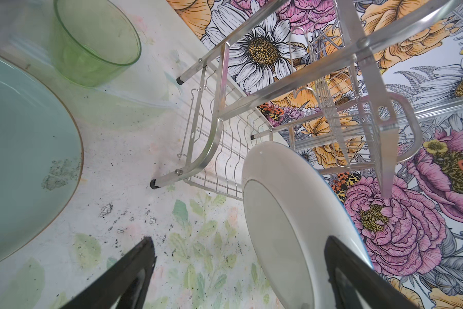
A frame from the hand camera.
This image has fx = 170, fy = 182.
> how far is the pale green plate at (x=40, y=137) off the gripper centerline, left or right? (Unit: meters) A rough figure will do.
Left by 0.22 m.
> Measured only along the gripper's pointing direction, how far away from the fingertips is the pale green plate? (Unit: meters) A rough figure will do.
About 0.12 m.
